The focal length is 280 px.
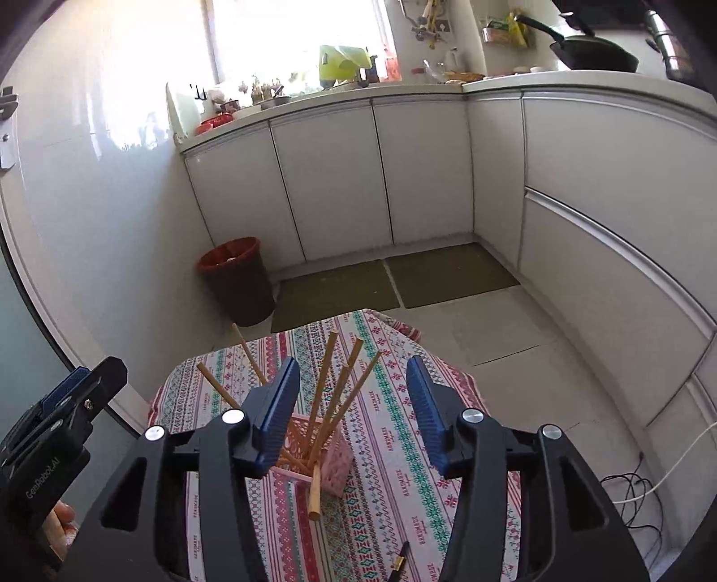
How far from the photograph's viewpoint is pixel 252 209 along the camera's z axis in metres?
1.054

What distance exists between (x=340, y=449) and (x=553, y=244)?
0.771 m

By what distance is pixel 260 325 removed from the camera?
3.425 feet

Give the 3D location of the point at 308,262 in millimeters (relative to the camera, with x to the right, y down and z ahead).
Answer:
(-203, -151, 1234)

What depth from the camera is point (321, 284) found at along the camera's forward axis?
120.2 cm

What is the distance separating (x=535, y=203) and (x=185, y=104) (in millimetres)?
1429

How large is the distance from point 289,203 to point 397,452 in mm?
995

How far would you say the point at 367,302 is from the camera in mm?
1045

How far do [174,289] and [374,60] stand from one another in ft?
4.896

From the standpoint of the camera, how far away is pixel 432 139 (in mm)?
949

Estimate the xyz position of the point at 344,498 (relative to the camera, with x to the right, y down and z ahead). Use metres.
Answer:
(-0.011, 0.257, 0.282)

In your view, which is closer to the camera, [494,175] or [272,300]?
[494,175]

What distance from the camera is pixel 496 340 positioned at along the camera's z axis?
767 millimetres

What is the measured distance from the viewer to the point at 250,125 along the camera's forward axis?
0.855 metres

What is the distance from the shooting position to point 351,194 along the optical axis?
3.490ft

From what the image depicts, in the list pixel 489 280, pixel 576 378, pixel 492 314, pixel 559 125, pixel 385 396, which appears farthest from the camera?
pixel 489 280

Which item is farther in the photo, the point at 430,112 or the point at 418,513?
the point at 430,112
